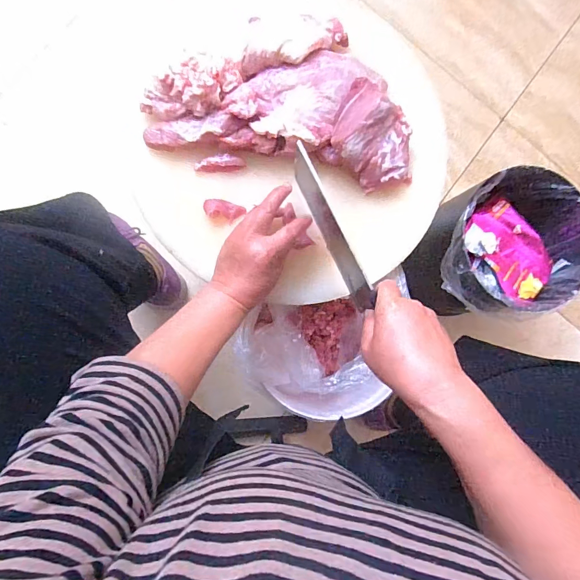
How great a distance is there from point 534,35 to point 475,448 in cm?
100.4

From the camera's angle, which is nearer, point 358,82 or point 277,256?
point 277,256

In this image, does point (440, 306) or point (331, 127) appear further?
point (440, 306)

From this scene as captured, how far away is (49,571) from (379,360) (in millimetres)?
256

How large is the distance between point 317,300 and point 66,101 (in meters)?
0.68

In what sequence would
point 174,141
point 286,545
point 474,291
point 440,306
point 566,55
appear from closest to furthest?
1. point 286,545
2. point 174,141
3. point 474,291
4. point 440,306
5. point 566,55

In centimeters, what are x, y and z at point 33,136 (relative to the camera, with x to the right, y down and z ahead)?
(-50.5, -30.1, 76.6)

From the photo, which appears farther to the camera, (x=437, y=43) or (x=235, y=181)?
(x=437, y=43)

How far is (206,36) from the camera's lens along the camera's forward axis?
79.7 centimetres

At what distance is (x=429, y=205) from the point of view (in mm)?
509

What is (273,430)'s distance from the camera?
0.74 metres

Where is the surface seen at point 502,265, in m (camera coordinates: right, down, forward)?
(0.336, -0.039, 0.621)

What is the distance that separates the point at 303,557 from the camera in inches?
7.69

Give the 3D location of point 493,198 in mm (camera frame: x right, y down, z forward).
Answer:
(328, -148, 636)

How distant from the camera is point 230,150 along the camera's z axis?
1.549 ft

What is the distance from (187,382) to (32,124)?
71.5 centimetres

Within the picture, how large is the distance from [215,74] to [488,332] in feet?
2.34

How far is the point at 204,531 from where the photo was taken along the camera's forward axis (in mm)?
201

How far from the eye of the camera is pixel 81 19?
0.77 metres

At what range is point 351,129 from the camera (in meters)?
0.45

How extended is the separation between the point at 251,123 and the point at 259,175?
2.40 inches

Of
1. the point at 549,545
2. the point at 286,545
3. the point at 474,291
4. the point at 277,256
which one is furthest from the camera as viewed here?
the point at 474,291

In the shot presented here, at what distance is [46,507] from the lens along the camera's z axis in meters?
0.21
